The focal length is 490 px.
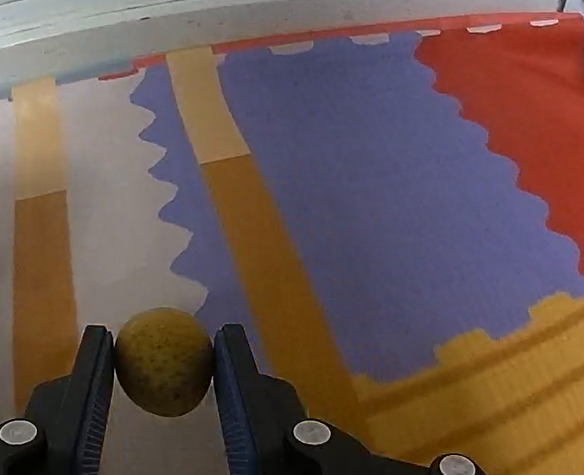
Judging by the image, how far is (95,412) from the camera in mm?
85

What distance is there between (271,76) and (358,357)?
15.9cm

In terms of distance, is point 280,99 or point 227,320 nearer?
point 227,320

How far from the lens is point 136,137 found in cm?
23.0

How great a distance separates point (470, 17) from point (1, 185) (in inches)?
12.22

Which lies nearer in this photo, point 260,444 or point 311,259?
point 260,444

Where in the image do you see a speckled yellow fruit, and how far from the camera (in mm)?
(162,359), 109 mm

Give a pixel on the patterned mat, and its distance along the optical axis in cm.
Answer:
(356, 208), 21.4 cm

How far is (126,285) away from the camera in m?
0.178

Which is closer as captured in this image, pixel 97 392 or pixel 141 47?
pixel 97 392

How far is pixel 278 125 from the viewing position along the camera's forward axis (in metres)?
0.242

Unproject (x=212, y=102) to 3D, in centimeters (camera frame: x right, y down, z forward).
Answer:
(-4.0, -7.0, 24.7)

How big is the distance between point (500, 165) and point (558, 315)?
3.47 inches

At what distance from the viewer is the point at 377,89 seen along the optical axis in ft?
0.868

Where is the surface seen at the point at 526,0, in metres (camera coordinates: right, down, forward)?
(0.189, -0.168, 0.312)

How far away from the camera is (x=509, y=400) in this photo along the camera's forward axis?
16.4 centimetres

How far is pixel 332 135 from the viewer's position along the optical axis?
0.242 metres

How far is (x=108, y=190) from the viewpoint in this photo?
0.208 m

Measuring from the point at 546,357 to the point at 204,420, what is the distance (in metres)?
0.134
